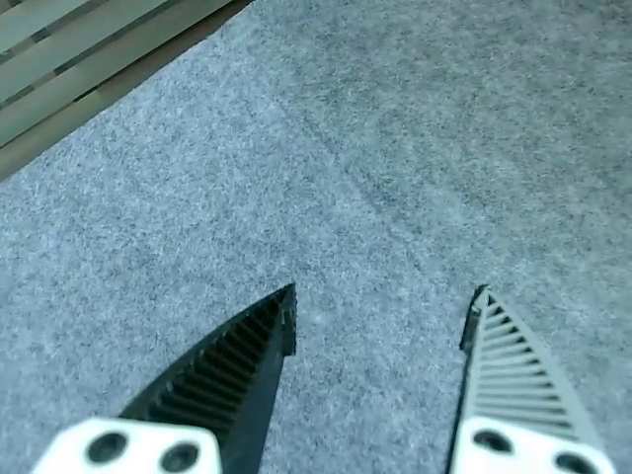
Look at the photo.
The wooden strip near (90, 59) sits 23.2 cm from the camera.
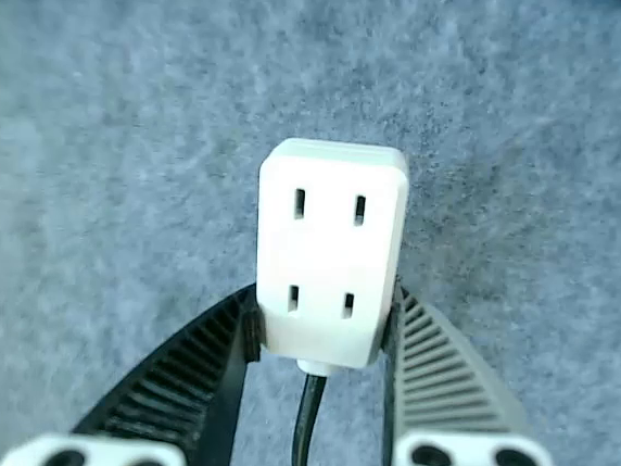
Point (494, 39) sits 13.0 cm from the camera.
